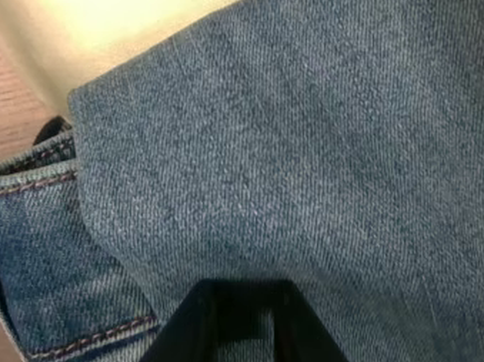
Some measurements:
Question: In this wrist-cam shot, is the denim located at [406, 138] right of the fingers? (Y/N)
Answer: Y

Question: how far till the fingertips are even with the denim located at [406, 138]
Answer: 1.2 centimeters

